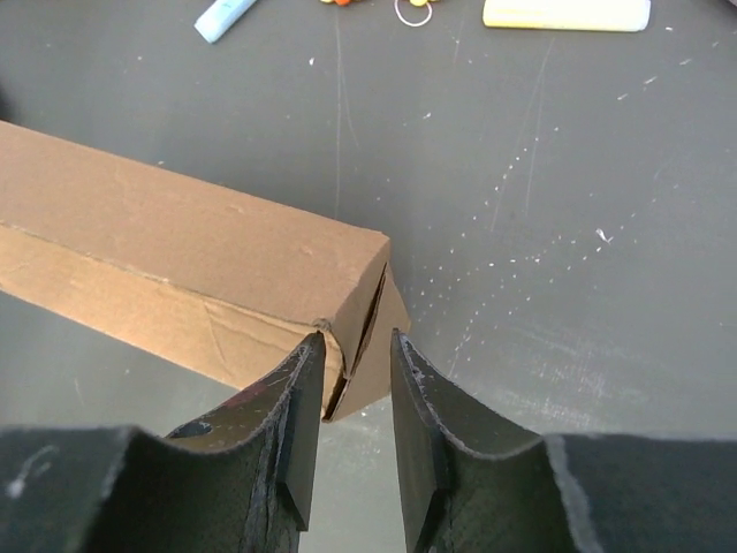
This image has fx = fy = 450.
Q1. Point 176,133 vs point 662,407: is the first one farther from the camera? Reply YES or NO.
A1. YES.

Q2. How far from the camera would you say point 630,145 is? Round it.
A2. 33 cm.

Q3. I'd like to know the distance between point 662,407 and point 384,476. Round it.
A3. 20 cm.

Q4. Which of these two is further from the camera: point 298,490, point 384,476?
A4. Point 384,476.

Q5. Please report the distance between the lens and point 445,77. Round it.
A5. 36 cm.

